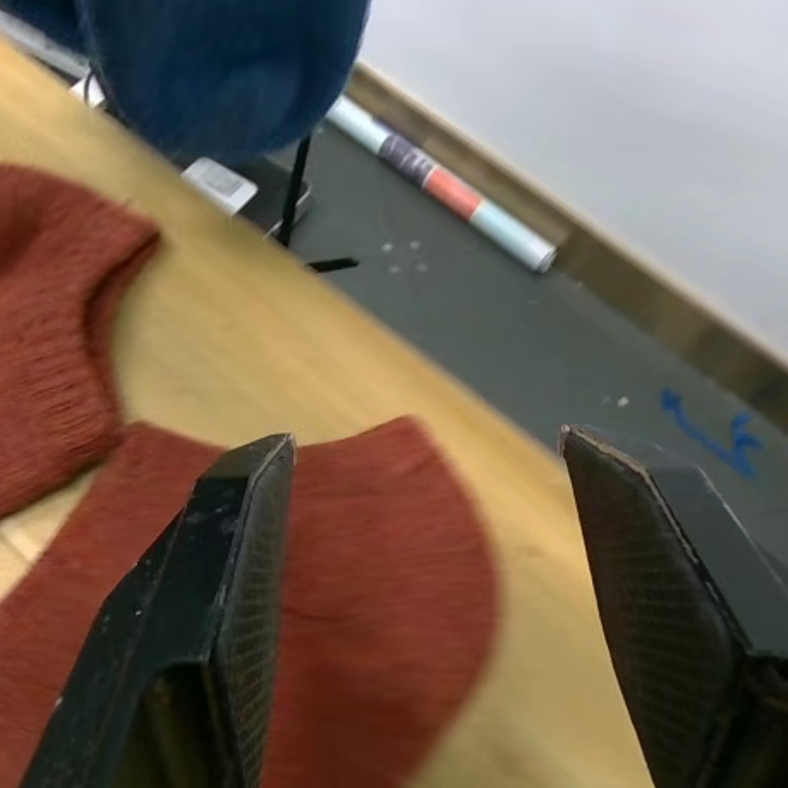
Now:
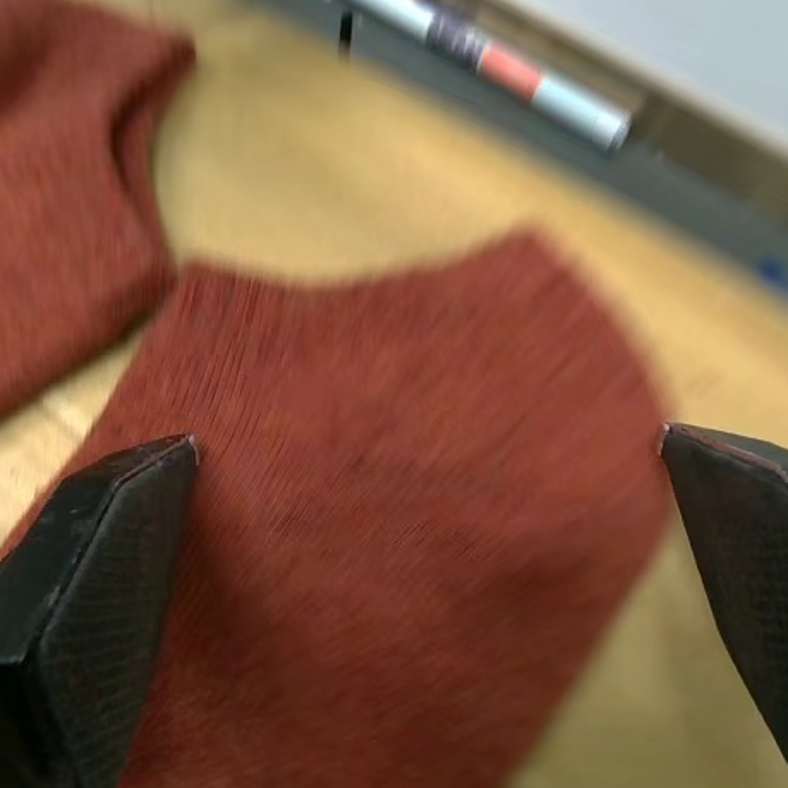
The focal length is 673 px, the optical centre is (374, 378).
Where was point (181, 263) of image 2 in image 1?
[127, 422]
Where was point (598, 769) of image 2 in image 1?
out of view
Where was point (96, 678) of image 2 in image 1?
on the gripper
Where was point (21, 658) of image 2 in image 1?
on the gripper
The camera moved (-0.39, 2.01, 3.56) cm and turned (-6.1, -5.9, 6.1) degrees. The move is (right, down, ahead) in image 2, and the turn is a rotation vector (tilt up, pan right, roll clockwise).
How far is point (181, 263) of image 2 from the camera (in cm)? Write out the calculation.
In image 1: (127, 422)
Lens distortion: small
With the camera's turn undone = (127, 422) rotated by (6.1, 5.9, -6.1) degrees = (206, 372)
Parallax in y = 372 - 263 = 109 px
Pixels from centre = 372 - 378 = -6 px
Depth = (focal length * move down - pixels from centre * move ahead) / parallax = (673 * 2.01 - (-6) * 3.56) / 109 = (1352.73 - (-21.36)) / 109 = 1374.09 / 109 = 12.6 cm
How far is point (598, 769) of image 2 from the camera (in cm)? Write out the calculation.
In image 1: out of view, so can't triangulate
Depth ≈ 9.1 cm
